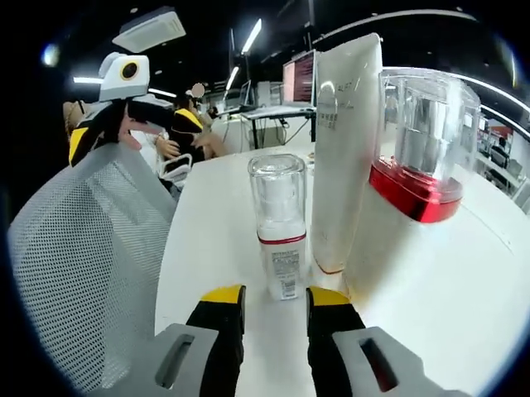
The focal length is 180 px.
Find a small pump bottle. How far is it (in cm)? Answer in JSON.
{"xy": [280, 223], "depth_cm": 9.0}
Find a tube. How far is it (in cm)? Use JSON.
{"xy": [344, 149], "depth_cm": 7.9}
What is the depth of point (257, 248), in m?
0.202
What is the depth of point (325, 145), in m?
0.096
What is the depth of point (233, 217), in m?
0.260
